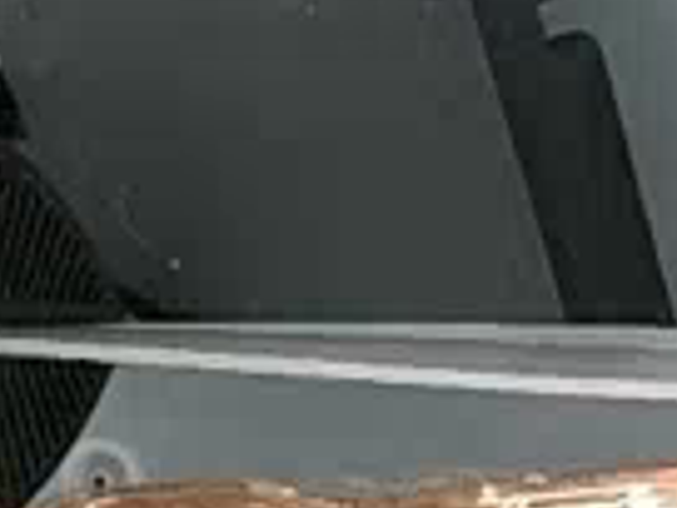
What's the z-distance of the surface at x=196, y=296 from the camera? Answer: Approximately 0.716 m.
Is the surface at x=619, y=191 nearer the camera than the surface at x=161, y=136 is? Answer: No
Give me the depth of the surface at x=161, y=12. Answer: Approximately 0.655 m.
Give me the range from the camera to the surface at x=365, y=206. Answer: It's 0.649 m away.
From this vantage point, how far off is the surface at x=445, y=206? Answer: Somewhere near 0.629 m.
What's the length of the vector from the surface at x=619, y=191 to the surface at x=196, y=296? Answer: I get 0.336 m.
